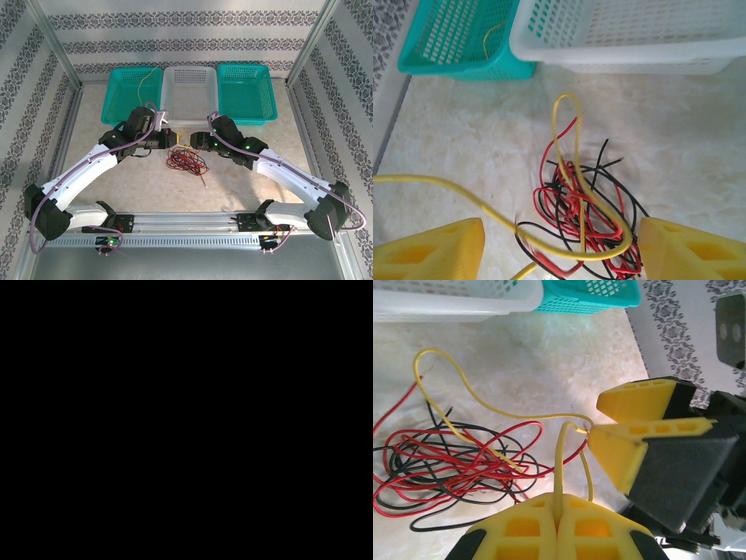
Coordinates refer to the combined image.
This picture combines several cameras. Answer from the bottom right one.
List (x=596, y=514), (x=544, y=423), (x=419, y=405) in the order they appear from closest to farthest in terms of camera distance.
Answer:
(x=596, y=514)
(x=419, y=405)
(x=544, y=423)

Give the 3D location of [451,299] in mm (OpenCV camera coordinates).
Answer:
(-97, -113, 210)

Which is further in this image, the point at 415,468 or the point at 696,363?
the point at 696,363

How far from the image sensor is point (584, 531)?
0.238ft

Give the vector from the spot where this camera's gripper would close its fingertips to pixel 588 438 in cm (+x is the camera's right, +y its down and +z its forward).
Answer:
(1.9, -2.4, 4.5)

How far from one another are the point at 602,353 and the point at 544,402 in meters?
0.22

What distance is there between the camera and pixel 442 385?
29.3 centimetres

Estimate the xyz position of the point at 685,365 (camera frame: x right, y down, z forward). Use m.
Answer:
(0.356, -0.154, 0.622)

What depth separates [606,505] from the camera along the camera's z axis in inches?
17.39

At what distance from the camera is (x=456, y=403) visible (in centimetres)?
30.1

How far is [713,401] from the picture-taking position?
0.503 feet

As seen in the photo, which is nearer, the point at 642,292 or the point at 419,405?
the point at 419,405

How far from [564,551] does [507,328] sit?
0.37m

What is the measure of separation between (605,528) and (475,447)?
0.863ft

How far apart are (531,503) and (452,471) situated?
0.24 metres

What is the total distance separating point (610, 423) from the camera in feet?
1.62

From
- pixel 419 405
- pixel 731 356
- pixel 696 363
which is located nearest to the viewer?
pixel 731 356

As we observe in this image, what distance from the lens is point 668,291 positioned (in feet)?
1.95

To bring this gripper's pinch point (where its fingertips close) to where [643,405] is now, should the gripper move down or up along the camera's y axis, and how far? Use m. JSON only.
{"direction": "up", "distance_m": 0.048}

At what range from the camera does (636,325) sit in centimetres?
68.1

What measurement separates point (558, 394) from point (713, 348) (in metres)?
0.44

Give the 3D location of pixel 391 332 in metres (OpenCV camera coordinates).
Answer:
(-0.194, -0.106, 0.267)

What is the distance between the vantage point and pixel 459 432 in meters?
0.29

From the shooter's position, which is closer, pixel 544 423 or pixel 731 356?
pixel 731 356

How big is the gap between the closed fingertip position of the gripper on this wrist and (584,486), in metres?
0.34

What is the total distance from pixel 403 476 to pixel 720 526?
17.60 inches

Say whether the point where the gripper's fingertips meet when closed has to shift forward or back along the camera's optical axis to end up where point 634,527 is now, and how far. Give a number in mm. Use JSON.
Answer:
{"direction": "back", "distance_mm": 28}
